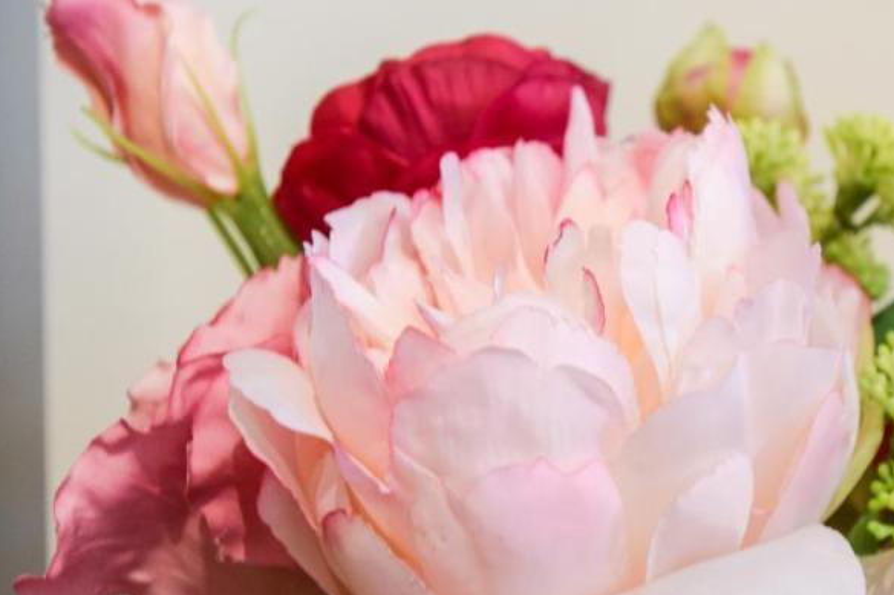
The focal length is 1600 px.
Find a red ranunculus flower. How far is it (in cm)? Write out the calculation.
Pixel: (426, 121)
Endpoints: (276, 187), (573, 63)
Apparent span = sqrt((573 - 276)^2 + (187 - 63)^2) = 322 px
Physical span ≈ 6.7 cm
Depth = focal length * physical span / apparent span = 1600 * 6.7 / 322 = 33.3 cm
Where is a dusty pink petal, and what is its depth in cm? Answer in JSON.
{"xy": [158, 548], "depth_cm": 30.6}
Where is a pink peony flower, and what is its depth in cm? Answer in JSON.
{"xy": [585, 453], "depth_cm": 25.2}
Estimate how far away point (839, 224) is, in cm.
38.5
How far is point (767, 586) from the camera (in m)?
0.248
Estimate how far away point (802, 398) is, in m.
0.263
